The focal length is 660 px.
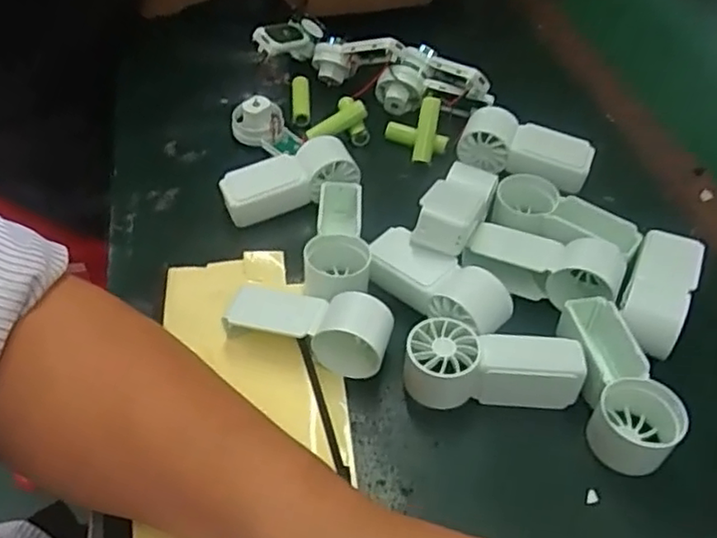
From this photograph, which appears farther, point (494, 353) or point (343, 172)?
point (343, 172)

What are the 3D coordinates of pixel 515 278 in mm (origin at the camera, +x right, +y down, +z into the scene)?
(95, 6, 408)

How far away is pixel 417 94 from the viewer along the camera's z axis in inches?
21.19

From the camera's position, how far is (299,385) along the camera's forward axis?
374 millimetres

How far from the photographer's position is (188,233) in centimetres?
46.2

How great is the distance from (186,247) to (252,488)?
24.2 cm

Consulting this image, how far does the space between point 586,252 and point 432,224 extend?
0.321 feet

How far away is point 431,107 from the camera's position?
50.4 cm

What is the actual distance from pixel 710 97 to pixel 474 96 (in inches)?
15.37

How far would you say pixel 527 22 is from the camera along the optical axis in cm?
65.4

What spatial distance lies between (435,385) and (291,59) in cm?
36.7

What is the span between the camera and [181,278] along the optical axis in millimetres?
421

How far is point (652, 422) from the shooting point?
0.355 m

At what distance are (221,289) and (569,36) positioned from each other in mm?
458

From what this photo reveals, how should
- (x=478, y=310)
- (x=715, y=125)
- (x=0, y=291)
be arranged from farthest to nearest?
(x=715, y=125)
(x=478, y=310)
(x=0, y=291)

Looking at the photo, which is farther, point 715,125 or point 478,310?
point 715,125

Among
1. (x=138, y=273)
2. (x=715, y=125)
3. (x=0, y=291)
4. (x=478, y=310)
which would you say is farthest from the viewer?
(x=715, y=125)

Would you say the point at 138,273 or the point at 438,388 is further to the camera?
the point at 138,273

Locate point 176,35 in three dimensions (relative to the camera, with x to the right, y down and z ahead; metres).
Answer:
(-0.182, -0.232, 0.655)

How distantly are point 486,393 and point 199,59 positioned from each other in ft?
1.507

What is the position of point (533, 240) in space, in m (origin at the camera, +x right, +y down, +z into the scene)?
(0.108, -0.018, 0.416)

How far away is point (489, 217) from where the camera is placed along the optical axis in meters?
0.438

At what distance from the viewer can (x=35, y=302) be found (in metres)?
0.294
